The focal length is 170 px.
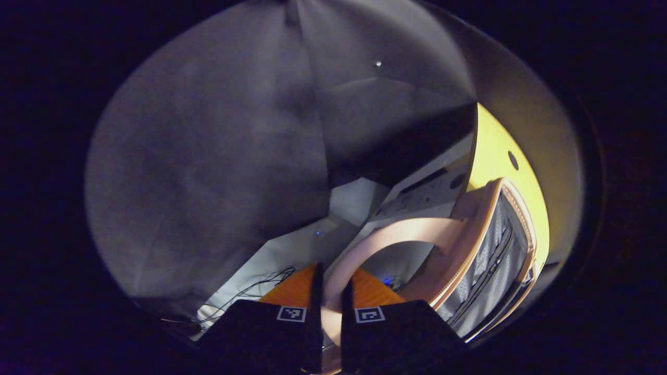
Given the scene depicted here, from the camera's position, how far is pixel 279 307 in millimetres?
69

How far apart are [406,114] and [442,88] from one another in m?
0.13

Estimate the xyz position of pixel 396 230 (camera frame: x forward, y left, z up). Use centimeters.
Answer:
(12.1, -4.5, -3.4)

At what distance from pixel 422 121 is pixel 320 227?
0.72 metres

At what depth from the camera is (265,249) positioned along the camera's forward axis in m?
0.79

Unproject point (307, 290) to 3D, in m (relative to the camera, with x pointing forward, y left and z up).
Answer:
(0.096, 0.021, -0.077)

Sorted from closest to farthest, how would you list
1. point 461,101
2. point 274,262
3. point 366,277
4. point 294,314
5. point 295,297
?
point 294,314 < point 295,297 < point 366,277 < point 461,101 < point 274,262

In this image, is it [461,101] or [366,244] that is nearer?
[366,244]

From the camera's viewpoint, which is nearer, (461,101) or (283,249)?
(461,101)

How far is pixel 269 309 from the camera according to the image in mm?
65

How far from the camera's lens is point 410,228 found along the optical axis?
12.2cm

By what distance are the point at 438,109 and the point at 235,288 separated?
1249 millimetres

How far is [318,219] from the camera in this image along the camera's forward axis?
2.630ft

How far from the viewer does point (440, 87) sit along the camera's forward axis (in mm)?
249

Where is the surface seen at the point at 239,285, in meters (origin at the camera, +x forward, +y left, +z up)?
(0.680, 0.542, -0.597)

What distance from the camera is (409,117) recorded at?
14.31 inches

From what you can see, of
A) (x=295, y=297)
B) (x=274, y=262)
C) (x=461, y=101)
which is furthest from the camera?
(x=274, y=262)

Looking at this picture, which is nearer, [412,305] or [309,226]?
[412,305]

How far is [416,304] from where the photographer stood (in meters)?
0.07

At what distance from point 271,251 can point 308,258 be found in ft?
0.65

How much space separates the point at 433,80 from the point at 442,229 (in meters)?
0.34

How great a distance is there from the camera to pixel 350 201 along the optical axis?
0.90 meters

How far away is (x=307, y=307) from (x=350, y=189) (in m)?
0.85
